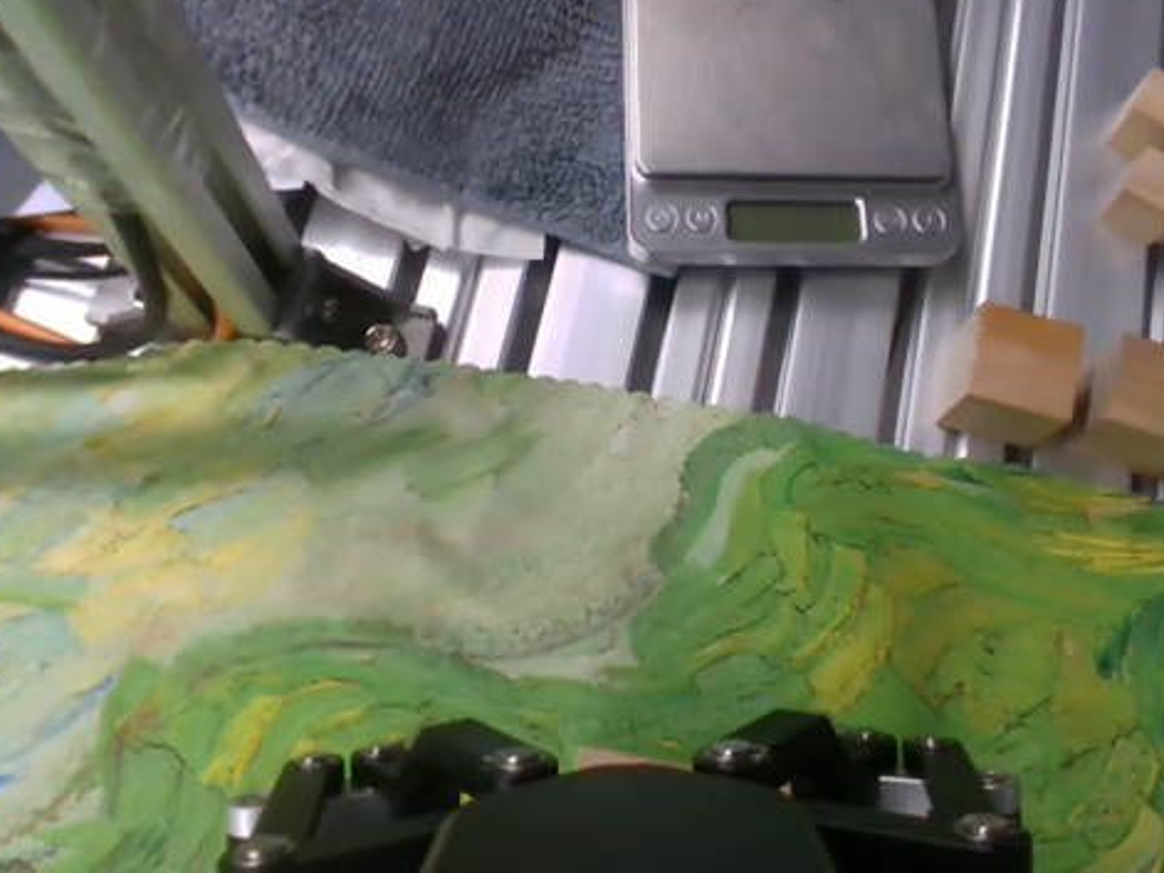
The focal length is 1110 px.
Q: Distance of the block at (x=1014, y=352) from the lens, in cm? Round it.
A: 33 centimeters.
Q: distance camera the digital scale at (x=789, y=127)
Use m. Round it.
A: 0.36 meters.
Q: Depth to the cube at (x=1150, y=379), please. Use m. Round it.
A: 0.33 meters.
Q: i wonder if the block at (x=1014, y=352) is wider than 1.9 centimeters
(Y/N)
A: Y.
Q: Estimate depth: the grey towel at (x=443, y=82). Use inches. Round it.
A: 14 inches.
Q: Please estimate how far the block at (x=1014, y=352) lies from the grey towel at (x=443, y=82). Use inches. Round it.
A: 8 inches.
